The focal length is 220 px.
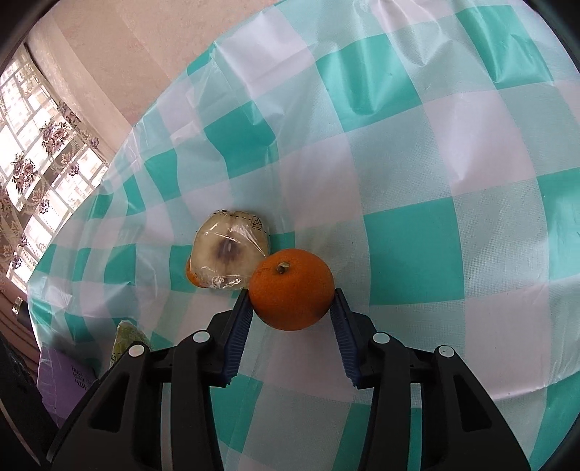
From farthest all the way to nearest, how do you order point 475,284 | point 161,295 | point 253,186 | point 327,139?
1. point 161,295
2. point 253,186
3. point 327,139
4. point 475,284

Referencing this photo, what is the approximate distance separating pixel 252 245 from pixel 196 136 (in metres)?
0.117

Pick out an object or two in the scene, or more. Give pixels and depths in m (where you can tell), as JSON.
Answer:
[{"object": "curtained window", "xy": [36, 163]}, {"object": "wrapped cut half fruit", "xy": [228, 257], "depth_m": 0.163}, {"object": "orange", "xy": [292, 290], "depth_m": 0.101}]

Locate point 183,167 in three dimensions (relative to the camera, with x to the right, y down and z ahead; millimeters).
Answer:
(-110, -75, 200)

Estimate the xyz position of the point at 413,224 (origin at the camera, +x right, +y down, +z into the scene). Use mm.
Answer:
(69, -9, 112)

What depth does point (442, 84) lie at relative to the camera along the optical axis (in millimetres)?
84

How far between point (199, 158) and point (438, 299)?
21.9 centimetres

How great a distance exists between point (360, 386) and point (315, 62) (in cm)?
17.5

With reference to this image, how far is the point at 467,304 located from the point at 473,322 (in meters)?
0.011

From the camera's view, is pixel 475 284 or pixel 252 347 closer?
pixel 475 284

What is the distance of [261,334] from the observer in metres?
0.144

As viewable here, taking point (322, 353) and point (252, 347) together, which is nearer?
point (322, 353)

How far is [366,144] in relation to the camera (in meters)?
0.125

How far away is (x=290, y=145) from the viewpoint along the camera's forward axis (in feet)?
0.508

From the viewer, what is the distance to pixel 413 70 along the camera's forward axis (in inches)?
3.56

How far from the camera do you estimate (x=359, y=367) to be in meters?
0.067

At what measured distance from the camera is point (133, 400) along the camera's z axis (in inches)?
1.63

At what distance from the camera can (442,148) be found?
96 millimetres
